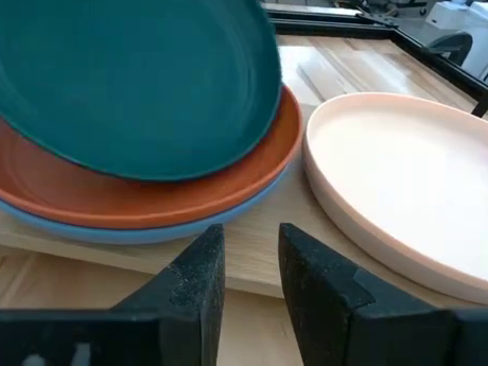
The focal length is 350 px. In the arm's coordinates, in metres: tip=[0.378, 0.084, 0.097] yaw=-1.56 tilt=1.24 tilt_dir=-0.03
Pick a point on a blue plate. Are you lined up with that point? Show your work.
Blue plate: at (119, 237)
Where the gripper would land, going straight down: (231, 335)
Error right in the image ≈ -0.052 m
Error up in the image ≈ 0.026 m
Image right, in the arm's axes = (cos(yaw), sin(yaw)) = (cos(-1.56), sin(-1.56)) = (0.011, -1.000)
Image up, in the arm's axes = (-sin(yaw), cos(yaw)) = (1.000, 0.011)
Move = error right · image right + error up · image up = -0.052 · (0.011, -1.000) + 0.026 · (1.000, 0.011) = (0.025, 0.052) m
Target = tip + move = (0.378, 0.084) + (0.025, 0.052) = (0.403, 0.136) m
Distance to move = √(0.025² + 0.052²) = 0.058 m
Lined up (within 0.02 m)? 0.058 ≥ 0.02, so no
